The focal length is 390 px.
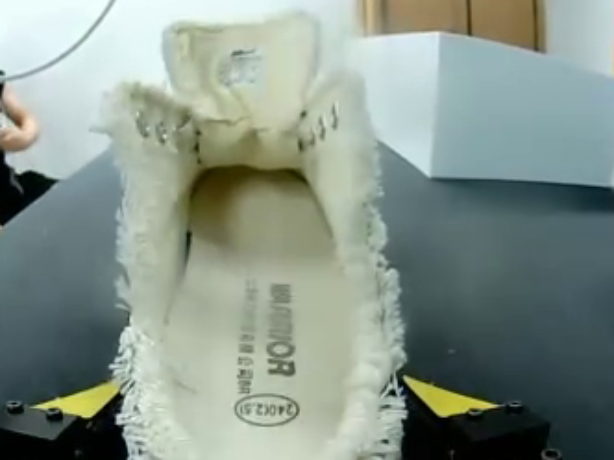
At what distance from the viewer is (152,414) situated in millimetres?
73

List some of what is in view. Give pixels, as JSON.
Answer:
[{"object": "insole", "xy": [256, 307]}]

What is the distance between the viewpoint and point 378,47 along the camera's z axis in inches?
18.86

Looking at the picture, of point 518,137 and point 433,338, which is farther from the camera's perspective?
point 518,137

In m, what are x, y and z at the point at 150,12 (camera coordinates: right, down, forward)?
(-0.592, -0.874, 1.284)

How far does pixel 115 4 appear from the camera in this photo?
124.8 centimetres

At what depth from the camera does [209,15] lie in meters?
1.321

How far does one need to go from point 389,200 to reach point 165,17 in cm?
142.0

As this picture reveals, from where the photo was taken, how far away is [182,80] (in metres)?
0.164

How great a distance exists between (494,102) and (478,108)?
0.021 metres

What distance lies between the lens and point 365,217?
11.3 centimetres

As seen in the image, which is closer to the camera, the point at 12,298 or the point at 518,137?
the point at 12,298

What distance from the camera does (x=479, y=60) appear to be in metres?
0.323

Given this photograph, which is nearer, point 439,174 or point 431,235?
point 431,235

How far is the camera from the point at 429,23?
1259mm

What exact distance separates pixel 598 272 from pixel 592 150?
0.260 meters

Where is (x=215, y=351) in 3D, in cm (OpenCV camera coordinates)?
(-2.8, 3.8, 11.5)

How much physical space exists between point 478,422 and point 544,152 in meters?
0.396
